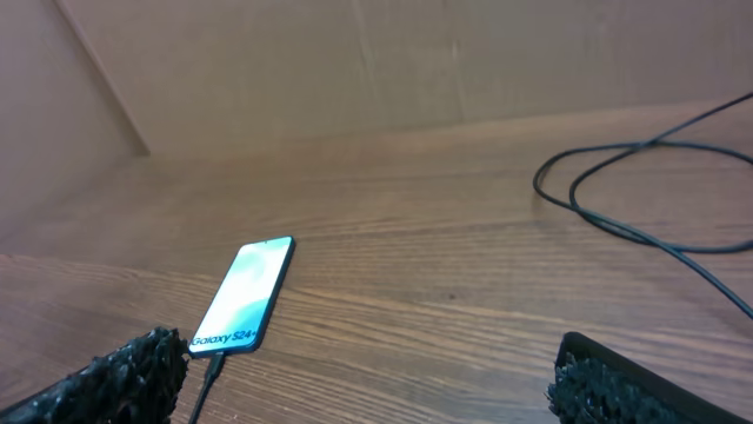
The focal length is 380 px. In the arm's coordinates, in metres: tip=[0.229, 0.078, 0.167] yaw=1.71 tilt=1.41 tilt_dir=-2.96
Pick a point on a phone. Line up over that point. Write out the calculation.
Phone: at (245, 293)
Spot straight below the gripper: below the picture
Offset right in the picture: about -0.188 m
Offset up in the picture: about 0.225 m
Picture right, in the arm's axes = (cos(yaw), sin(yaw)) = (cos(1.71), sin(1.71)) = (-0.139, 0.990)
Picture up, in the arm's axes = (-sin(yaw), cos(yaw)) = (-0.990, -0.139)
Move = offset right * picture right + offset up * picture up = -0.188 * (-0.139, 0.990) + 0.225 * (-0.990, -0.139) = (-0.197, -0.217) m
New position = tip + move = (0.229, 0.078) + (-0.197, -0.217) = (0.032, -0.139) m
Distance to move = sqrt((-0.197)^2 + (-0.217)^2) = 0.293 m
Lined up already (within 0.02 m)? 0.293 >= 0.02, so no
